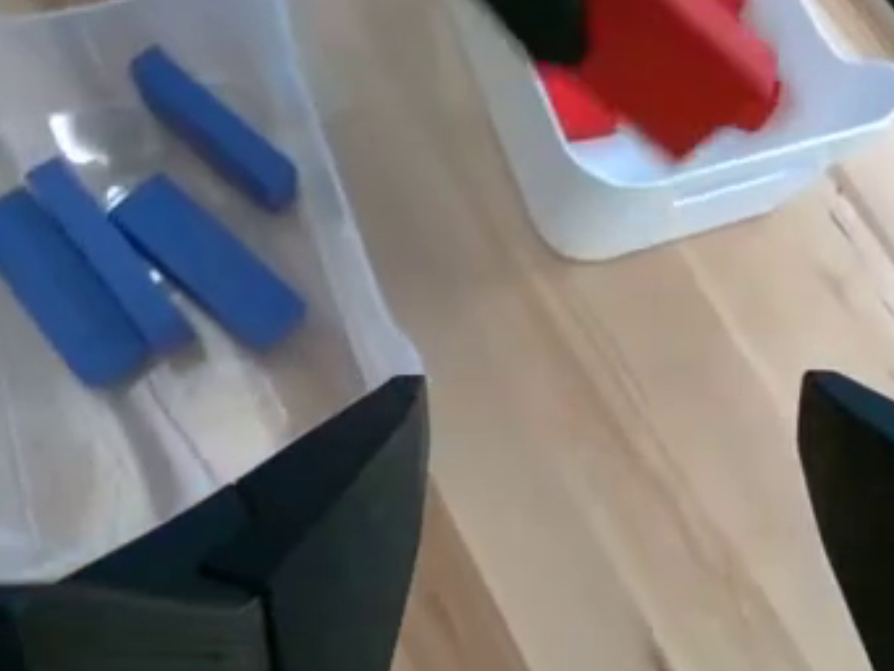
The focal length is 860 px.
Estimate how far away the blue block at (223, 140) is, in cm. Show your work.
True size ≈ 8.1 cm
Edges: (134, 63), (293, 200)
Size in pixels = √((293 − 134)² + (200 − 63)²) = 210 px
Distance from the camera = focal length × true size ÷ size in pixels = 860 × 8.1 ÷ 210 = 33.2 cm
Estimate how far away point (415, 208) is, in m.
0.35
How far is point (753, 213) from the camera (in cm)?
36.8
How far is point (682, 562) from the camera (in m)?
0.31
